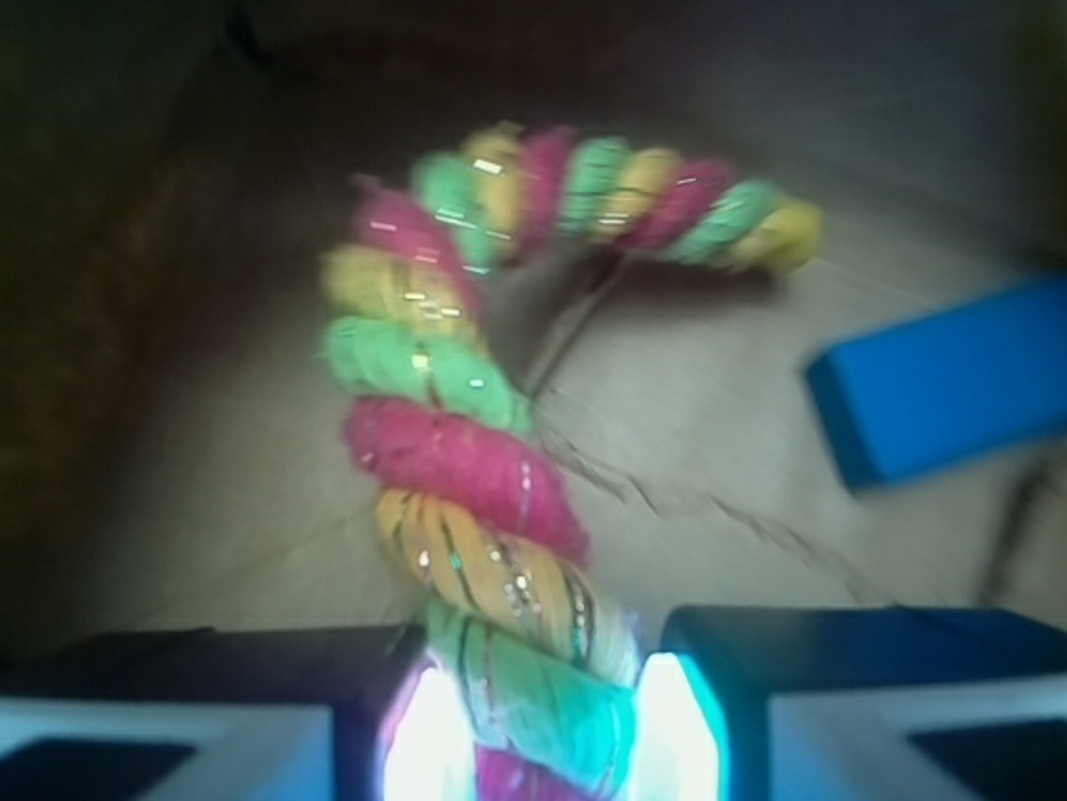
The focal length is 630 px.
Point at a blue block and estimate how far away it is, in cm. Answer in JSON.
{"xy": [1012, 368], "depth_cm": 11.7}
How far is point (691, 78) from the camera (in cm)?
12.4
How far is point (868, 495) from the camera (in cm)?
12.7
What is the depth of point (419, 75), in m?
0.135
